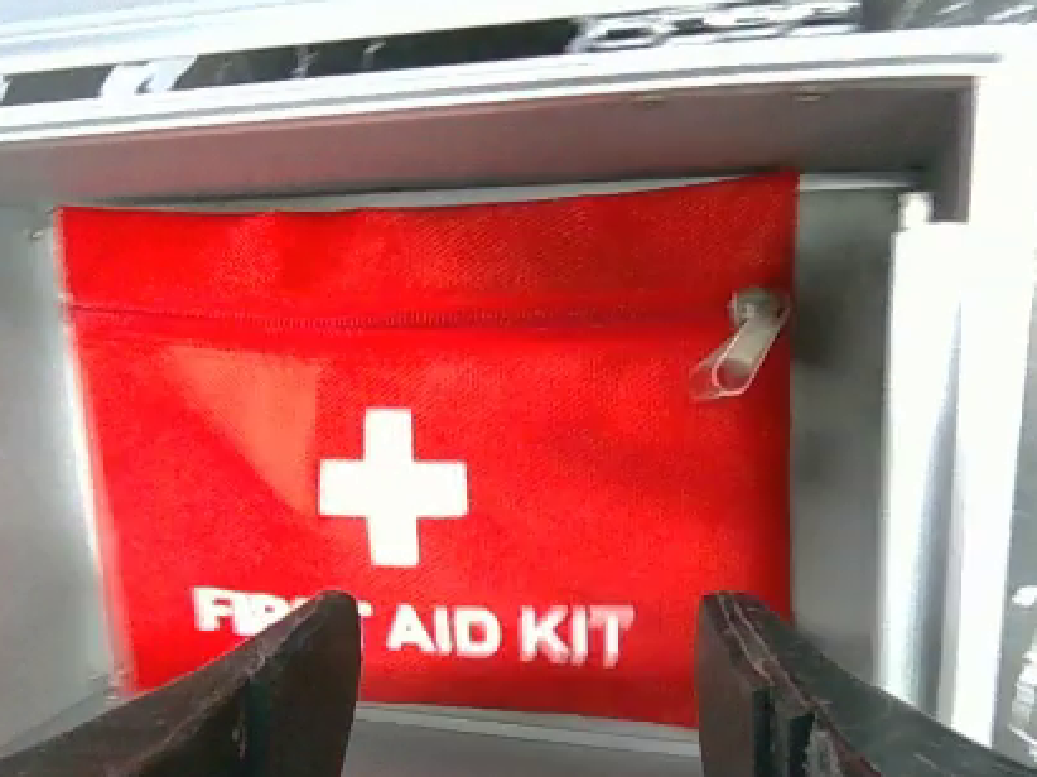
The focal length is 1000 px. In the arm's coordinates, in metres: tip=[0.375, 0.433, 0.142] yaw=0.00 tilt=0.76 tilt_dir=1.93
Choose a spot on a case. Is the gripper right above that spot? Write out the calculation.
Case: at (243, 41)
Spot straight below the gripper: (650, 512)
Error right in the image ≈ -0.045 m
Error up in the image ≈ 0.084 m
Image right, in the arm's axes = (cos(yaw), sin(yaw)) = (cos(0.00), sin(0.00)) = (1.000, 0.000)
Image up, in the arm's axes = (-sin(yaw), cos(yaw)) = (0.000, 1.000)
Move = error right × image right + error up × image up = -0.045 × (1.000, 0.000) + 0.084 × (0.000, 1.000) = (-0.045, 0.084) m
Goal = tip + move = (0.375, 0.433) + (-0.045, 0.084) = (0.330, 0.517) m
Length of the move = √((-0.045)² + 0.084²) = 0.095 m
Lined up (within 0.02 m)? 0.095 ≥ 0.02, so no
